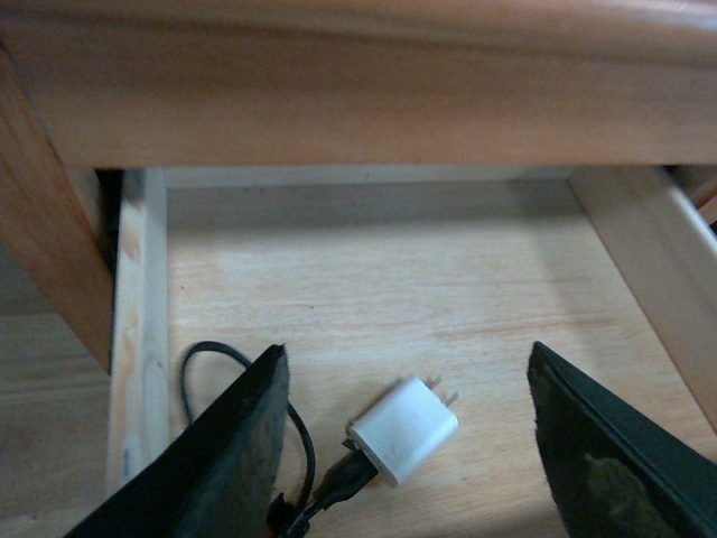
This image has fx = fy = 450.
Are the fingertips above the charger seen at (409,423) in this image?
Yes.
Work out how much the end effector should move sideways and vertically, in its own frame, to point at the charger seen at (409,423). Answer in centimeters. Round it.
Move the gripper 2 centimeters right and 12 centimeters down.
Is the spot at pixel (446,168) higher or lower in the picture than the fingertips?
In the picture, the spot at pixel (446,168) appears higher than the fingertips.
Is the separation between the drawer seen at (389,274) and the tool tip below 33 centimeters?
yes
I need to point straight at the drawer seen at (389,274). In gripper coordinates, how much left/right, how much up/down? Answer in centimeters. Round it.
To line the gripper up with the drawer seen at (389,274) in its own frame, it should move 1 centimeter right and 9 centimeters down.
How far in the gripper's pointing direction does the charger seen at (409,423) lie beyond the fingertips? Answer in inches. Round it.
Roughly 4 inches ahead of the tips.
